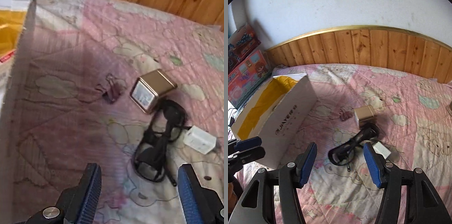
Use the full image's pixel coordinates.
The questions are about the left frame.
Estimate the distance between the camera and the tin seen at (152, 90).
[1] 0.628 m
[2] 0.088 m
[3] 0.326 m
[4] 0.169 m

3

wondering how long the tin seen at (152, 90) is
[1] 0.065 m
[2] 0.007 m
[3] 0.031 m
[4] 0.015 m

1

Width across the tin seen at (152, 90), please.
[1] 0.300 m
[2] 0.044 m
[3] 0.083 m
[4] 0.158 m

2

the depth at the quilt seen at (73, 72)?
[1] 0.745 m
[2] 0.351 m

2

